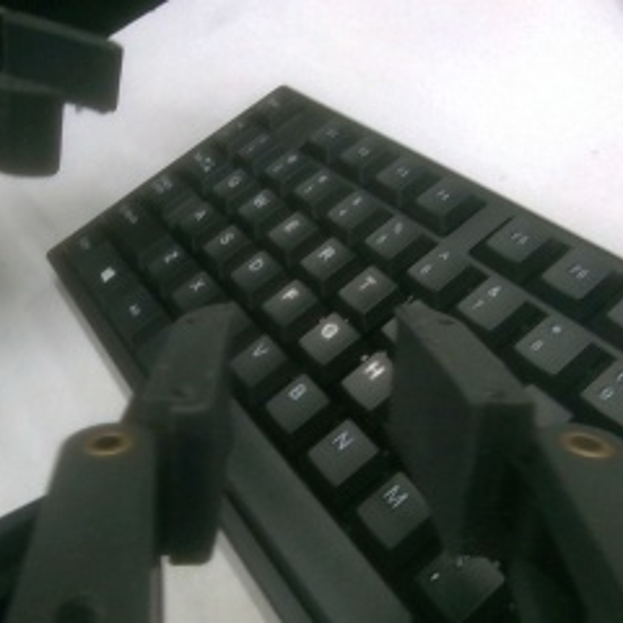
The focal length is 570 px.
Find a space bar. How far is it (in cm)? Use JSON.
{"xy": [343, 593], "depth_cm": 12.3}
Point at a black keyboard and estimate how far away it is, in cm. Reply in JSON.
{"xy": [302, 221], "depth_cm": 19.2}
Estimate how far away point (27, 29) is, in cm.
18.8
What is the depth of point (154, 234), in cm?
21.3
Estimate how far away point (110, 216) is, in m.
0.227
